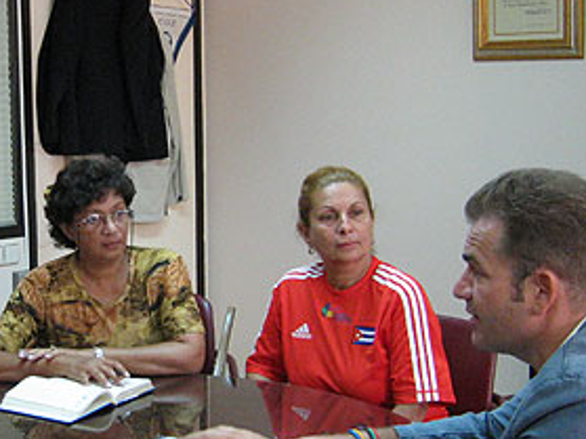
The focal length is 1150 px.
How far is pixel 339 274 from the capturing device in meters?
2.87

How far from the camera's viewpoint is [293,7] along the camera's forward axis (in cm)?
510

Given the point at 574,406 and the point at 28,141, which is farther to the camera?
the point at 28,141

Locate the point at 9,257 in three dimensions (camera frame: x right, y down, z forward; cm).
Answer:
(-119, 16, 471)

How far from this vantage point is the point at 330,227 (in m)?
2.83

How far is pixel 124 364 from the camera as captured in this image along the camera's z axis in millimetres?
2894

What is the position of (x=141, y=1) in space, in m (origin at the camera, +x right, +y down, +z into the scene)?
(-0.67, -0.97, 5.05)

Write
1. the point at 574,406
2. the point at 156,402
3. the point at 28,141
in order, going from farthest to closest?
the point at 28,141
the point at 156,402
the point at 574,406

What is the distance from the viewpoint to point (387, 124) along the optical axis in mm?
4813

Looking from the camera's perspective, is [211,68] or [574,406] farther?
[211,68]

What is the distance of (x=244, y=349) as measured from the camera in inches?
215

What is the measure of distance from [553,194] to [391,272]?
118 cm

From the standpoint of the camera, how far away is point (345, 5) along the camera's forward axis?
4.91 meters

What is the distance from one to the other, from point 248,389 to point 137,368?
0.32m

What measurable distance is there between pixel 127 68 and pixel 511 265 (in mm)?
3479

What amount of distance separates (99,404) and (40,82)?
2534 millimetres

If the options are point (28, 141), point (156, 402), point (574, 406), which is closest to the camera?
point (574, 406)

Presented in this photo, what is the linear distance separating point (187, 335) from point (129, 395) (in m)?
0.39

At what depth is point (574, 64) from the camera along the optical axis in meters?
4.28

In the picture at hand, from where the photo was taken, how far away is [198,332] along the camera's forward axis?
9.97 feet

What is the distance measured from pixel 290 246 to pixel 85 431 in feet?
9.47

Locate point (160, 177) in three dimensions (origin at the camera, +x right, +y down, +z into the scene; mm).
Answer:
(-606, -193, 5232)

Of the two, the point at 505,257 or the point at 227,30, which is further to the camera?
the point at 227,30
